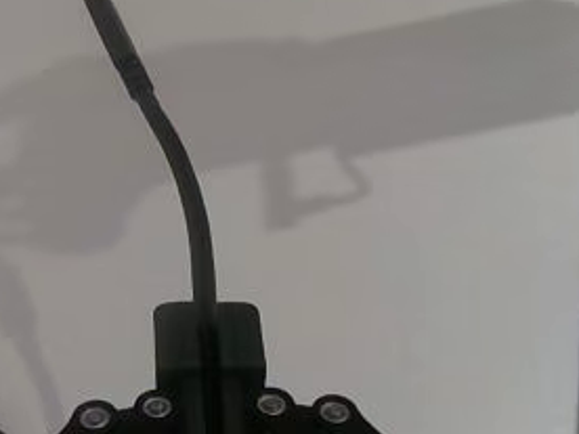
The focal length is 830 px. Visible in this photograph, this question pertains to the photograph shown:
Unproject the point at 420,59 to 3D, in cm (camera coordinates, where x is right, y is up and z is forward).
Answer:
(5.7, 6.9, 37.7)

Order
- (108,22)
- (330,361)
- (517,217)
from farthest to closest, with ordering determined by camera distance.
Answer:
(108,22) → (517,217) → (330,361)

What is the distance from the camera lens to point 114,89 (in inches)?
14.70

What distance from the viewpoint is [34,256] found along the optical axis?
305mm

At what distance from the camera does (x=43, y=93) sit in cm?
36.8

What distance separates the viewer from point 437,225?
31.7cm

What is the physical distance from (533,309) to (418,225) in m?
0.051

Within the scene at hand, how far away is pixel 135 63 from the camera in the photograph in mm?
371

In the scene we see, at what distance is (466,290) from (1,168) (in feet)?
0.626

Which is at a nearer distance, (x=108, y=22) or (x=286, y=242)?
(x=286, y=242)

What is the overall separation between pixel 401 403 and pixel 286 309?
0.051 m

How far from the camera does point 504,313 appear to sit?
29.2 centimetres

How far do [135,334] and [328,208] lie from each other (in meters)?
0.089

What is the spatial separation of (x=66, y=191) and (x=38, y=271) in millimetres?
41

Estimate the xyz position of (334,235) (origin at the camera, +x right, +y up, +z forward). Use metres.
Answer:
(0.016, -0.007, 0.312)

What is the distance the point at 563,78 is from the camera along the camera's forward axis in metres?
0.368

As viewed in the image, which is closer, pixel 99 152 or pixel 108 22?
pixel 99 152

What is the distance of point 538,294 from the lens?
0.298m

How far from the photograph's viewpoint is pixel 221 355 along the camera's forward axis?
0.157m

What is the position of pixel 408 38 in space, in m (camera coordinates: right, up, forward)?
(0.052, 0.081, 0.388)

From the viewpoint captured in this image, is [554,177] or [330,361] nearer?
[330,361]

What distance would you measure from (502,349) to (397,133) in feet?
0.344

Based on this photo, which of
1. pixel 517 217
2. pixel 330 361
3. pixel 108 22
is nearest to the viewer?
pixel 330 361
